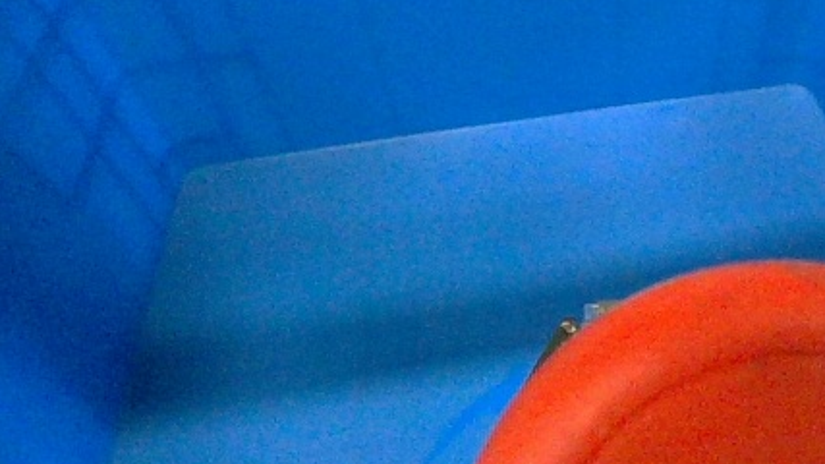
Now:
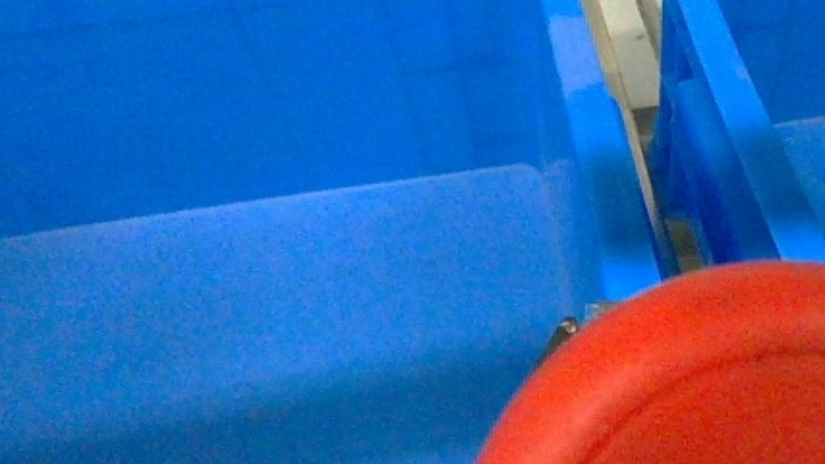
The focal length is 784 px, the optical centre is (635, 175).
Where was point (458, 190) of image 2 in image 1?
[745, 105]
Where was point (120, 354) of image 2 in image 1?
[491, 237]
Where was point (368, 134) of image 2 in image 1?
[682, 51]
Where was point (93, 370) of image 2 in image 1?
[472, 249]
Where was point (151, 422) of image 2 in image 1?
[537, 289]
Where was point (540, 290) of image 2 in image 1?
out of view
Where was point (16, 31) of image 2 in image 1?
out of view
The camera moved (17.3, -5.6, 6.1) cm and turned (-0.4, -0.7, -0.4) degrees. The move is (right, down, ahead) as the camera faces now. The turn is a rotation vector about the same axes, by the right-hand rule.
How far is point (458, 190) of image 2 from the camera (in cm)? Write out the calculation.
In image 1: (745, 105)
Lens distortion: small
Without the rotation = (745, 105) rotated by (0.4, 0.7, 0.4) degrees = (755, 100)
Disparity in x = 755 − 458 = 297 px
Pixels from centre = 755 − 635 = 120 px
Depth = (focal length × move right − pixels from centre × move ahead) ÷ disparity = (784 × 17.3 − 120 × 6.1) ÷ 297 = (13563.2 − 732) ÷ 297 = 12831.2 ÷ 297 = 43.2 cm
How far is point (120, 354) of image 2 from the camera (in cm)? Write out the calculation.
In image 1: (491, 237)
Lens distortion: small
Without the rotation = (491, 237) rotated by (0.4, 0.7, 0.4) degrees = (501, 230)
Disparity in x = 501 − 120 = 381 px
Pixels from centre = 501 − 635 = -134 px
Depth = (focal length × move right − pixels from centre × move ahead) ÷ disparity = (784 × 17.3 − (-134) × 6.1) ÷ 381 = (13563.2 − (-817.4)) ÷ 381 = 14380.6 ÷ 381 = 37.7 cm
